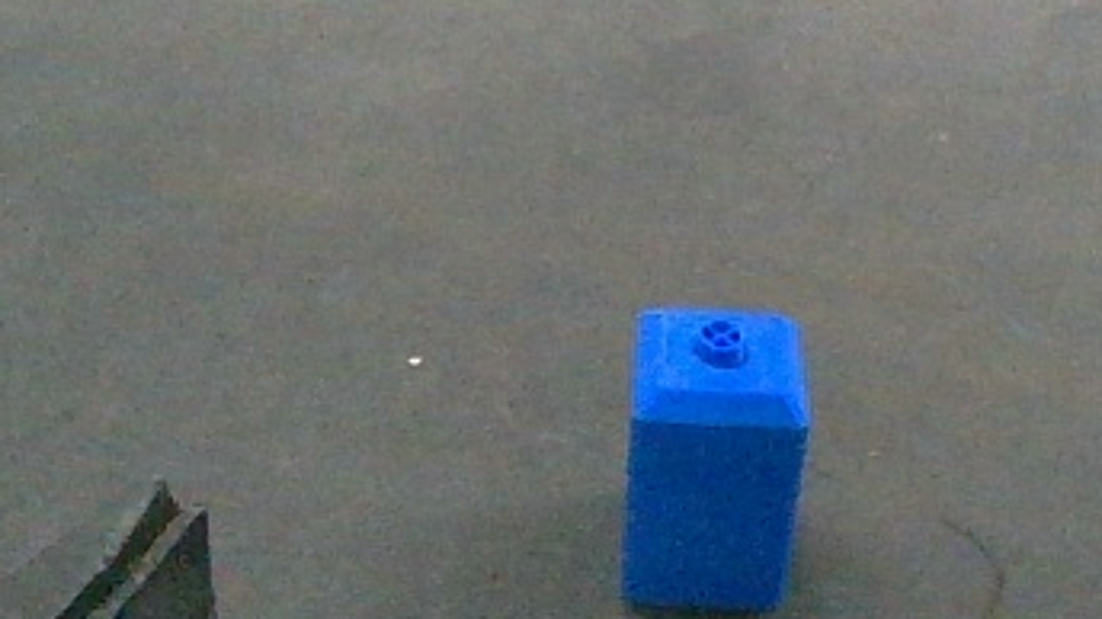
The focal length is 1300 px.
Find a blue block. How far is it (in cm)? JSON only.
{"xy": [722, 399], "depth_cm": 32.2}
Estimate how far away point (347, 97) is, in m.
0.615
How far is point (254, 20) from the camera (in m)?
0.689
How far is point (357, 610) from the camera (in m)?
0.347
